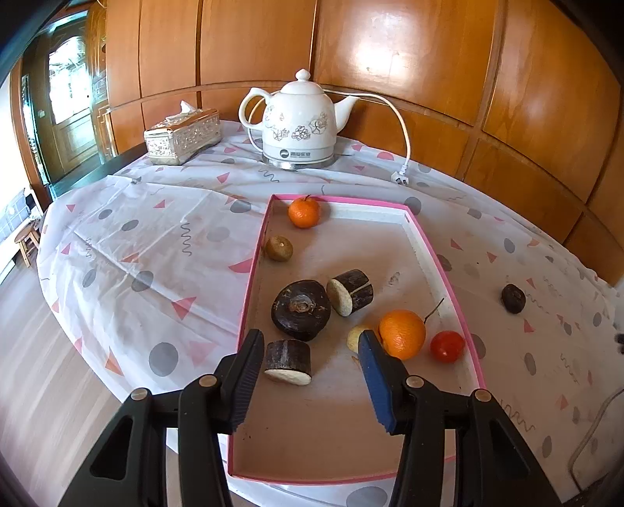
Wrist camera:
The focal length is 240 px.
In the real scene, the white kettle near <300, 125> and the dark round fruit near <300, 310> are separated by 34 centimeters, point to point.
The distance between the lens and the pink-rimmed tray is 14 centimeters.
The range from the camera to the white kettle is 36 centimeters.
The physical width of the dark round fruit near <300, 310> comes out to 4 centimeters.
